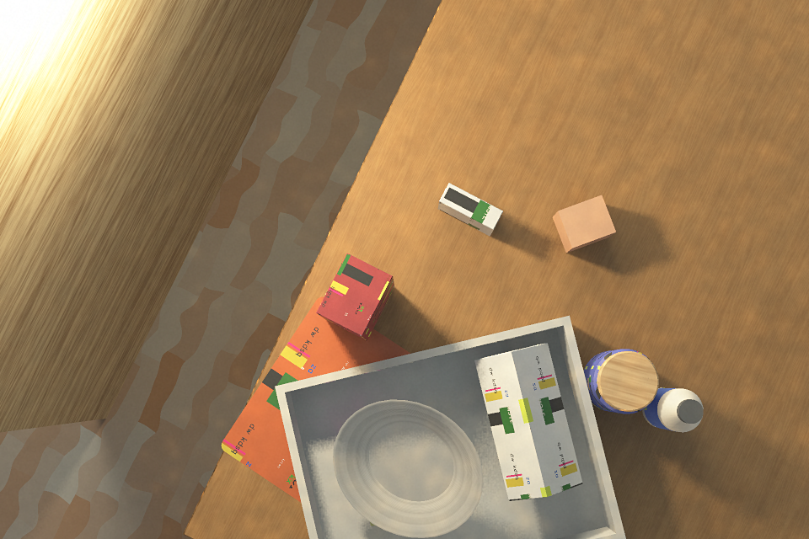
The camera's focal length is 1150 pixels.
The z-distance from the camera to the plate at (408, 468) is 1.5m.
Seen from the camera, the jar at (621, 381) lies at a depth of 1.5m.
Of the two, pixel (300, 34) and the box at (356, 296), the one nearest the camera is the box at (356, 296).
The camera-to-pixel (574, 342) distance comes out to 1.5m.
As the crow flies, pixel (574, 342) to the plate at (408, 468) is 0.3m.
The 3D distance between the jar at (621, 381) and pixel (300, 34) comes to 1.2m.
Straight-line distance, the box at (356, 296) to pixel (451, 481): 0.3m.
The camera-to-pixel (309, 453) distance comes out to 1.6m.
